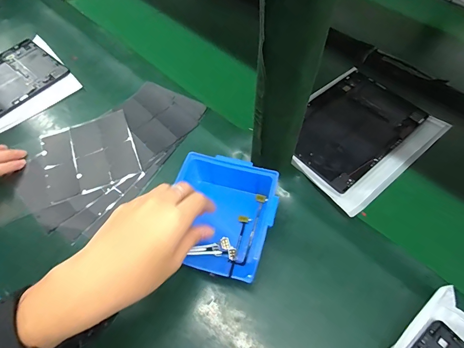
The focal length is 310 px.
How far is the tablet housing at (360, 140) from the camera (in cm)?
51.8
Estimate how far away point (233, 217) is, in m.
0.345
